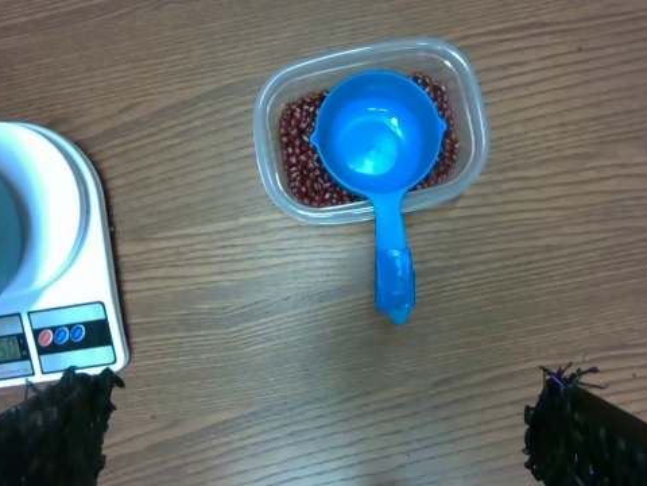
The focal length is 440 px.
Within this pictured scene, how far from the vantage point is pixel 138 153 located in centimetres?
38.6

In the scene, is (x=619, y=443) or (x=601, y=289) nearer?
(x=619, y=443)

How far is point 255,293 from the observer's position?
0.378 m

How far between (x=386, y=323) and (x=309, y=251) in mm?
89

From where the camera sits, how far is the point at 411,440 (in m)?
0.368

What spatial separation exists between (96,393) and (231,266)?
0.291 meters

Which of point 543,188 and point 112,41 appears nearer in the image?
point 543,188

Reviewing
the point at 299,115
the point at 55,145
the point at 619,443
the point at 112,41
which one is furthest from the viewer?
the point at 112,41

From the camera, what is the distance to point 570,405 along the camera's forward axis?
84 mm

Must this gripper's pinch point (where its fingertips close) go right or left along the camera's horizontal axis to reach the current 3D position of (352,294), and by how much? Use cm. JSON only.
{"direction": "right", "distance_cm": 2.4}

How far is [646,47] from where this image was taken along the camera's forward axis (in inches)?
14.29

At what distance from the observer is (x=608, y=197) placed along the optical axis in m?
0.362

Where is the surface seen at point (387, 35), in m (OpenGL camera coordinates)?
(0.055, 0.179, -0.376)

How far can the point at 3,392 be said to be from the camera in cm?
38.7

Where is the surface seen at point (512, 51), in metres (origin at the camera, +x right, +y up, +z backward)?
(0.162, 0.163, -0.369)

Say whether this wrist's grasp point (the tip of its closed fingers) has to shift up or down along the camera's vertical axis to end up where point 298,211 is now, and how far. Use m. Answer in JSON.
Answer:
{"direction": "up", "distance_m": 0.056}

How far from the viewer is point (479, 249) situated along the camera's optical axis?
0.368 meters

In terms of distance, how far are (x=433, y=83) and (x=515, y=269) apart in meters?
0.167

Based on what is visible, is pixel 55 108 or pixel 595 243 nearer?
pixel 595 243

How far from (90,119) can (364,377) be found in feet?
1.084

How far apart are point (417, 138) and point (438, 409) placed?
0.224 m

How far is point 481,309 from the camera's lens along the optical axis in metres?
0.367

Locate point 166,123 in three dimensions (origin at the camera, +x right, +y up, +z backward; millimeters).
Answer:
(-138, 105, -385)

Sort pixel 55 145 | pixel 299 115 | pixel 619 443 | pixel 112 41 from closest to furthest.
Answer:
pixel 619 443 < pixel 299 115 < pixel 55 145 < pixel 112 41

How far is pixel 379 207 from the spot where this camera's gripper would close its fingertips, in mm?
210

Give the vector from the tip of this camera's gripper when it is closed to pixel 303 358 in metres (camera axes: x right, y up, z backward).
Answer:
(-0.017, -0.064, -0.280)
